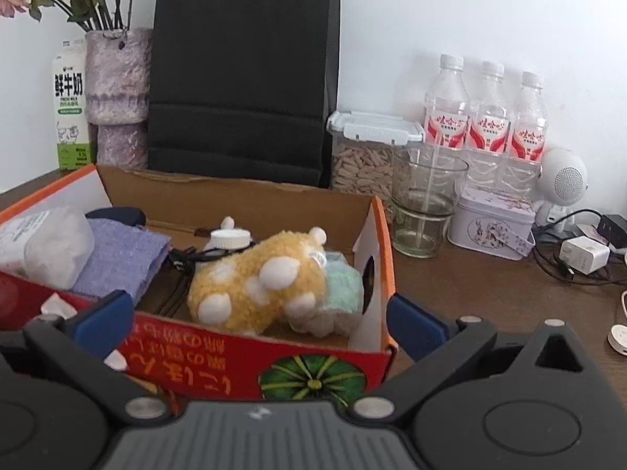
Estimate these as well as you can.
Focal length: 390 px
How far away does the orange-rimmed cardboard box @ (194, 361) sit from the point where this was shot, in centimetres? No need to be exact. ~21cm
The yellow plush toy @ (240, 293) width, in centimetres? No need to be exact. ~5cm
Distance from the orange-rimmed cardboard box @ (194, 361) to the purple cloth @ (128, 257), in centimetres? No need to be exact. ~11cm
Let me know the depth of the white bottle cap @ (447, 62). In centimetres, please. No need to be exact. ~45cm
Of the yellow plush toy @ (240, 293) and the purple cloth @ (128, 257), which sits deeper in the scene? the purple cloth
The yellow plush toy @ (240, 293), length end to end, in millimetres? ~95mm
